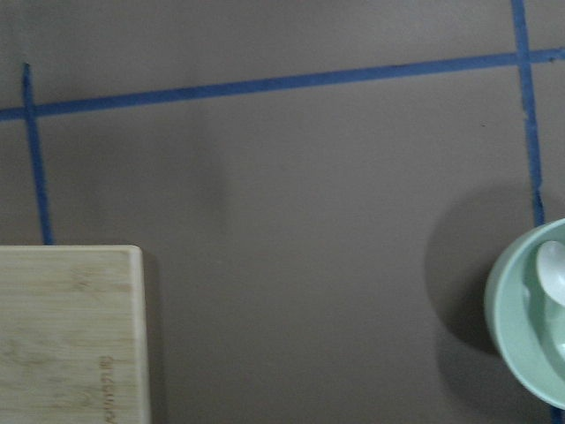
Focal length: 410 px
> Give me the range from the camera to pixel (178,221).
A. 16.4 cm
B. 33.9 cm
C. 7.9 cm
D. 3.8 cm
B. 33.9 cm
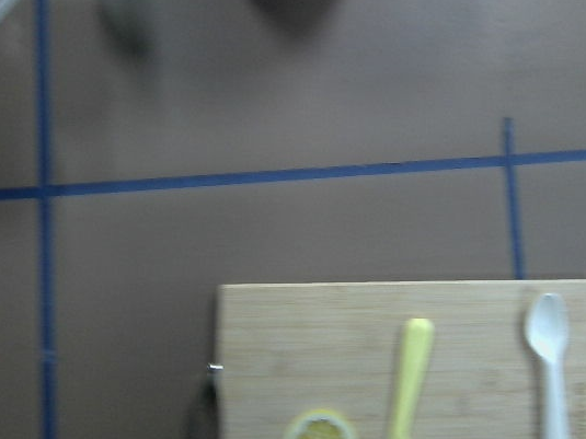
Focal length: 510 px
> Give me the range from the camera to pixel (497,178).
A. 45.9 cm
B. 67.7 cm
A. 45.9 cm
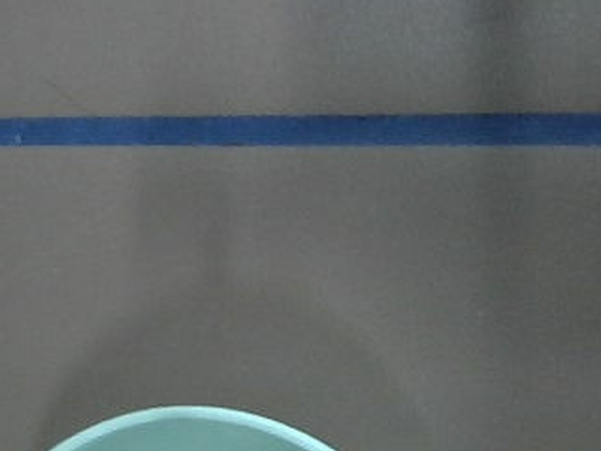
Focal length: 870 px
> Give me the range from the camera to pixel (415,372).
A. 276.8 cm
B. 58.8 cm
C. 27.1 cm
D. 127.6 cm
C. 27.1 cm
